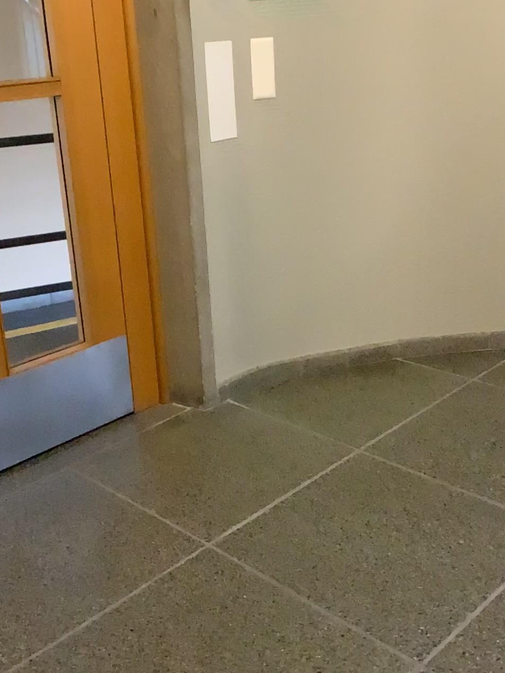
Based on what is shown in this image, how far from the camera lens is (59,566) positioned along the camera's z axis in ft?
7.41

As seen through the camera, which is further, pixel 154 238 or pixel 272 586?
pixel 154 238

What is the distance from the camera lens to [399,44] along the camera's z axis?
3.11 meters

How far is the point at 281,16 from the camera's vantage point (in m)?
2.94

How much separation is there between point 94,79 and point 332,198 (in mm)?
1023

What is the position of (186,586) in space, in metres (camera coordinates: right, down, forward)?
(-0.17, 0.63, 2.17)

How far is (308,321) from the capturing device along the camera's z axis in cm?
338

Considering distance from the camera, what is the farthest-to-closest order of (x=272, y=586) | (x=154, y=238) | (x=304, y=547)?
1. (x=154, y=238)
2. (x=304, y=547)
3. (x=272, y=586)

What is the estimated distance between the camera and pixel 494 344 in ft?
11.6

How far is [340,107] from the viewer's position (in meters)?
3.13

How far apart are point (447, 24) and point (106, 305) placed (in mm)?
1639

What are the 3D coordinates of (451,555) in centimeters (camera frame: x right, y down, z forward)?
(52, 57, 224)

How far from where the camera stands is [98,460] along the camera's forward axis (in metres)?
2.84

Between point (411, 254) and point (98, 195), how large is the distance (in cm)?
131

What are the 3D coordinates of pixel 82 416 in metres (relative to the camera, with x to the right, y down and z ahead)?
(-0.60, 0.28, 2.96)

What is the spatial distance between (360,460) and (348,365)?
74 centimetres

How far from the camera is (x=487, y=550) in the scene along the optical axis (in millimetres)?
2254

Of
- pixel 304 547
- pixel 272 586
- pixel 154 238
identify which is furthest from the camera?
pixel 154 238

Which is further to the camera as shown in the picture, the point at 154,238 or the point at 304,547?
the point at 154,238

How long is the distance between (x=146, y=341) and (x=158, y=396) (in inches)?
8.6

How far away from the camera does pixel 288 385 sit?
3.30 metres

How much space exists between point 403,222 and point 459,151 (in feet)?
1.14
